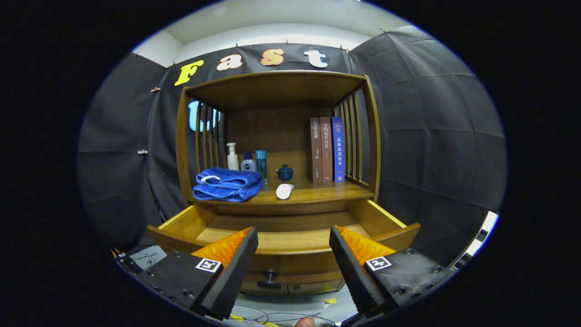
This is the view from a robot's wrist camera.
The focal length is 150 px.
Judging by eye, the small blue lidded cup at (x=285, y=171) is 57.6 cm from the camera.
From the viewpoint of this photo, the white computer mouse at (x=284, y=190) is 37.5 cm away.
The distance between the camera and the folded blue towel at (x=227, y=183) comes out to 37.7 cm.
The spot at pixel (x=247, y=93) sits 42.7 cm from the camera.
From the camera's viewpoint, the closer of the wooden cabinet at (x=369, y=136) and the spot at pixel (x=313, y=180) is the wooden cabinet at (x=369, y=136).
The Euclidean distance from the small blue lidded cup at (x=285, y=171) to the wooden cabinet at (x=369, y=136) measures 34.1 cm.
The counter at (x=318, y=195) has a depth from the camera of 40.0 cm.
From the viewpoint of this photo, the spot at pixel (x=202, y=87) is 31.4 cm away.
